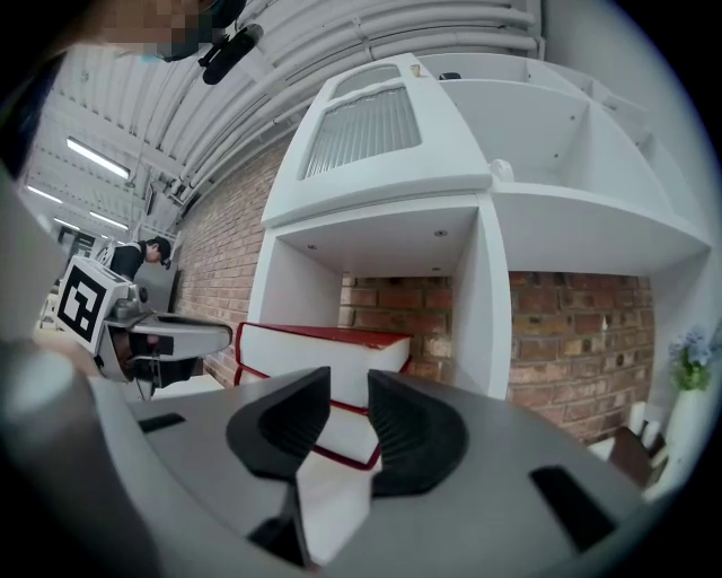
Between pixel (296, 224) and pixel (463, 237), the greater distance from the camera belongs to pixel (296, 224).
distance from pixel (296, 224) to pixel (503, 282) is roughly 23.8 centimeters
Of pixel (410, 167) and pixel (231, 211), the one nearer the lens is pixel (410, 167).
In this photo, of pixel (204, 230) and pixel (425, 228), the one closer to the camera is pixel (425, 228).
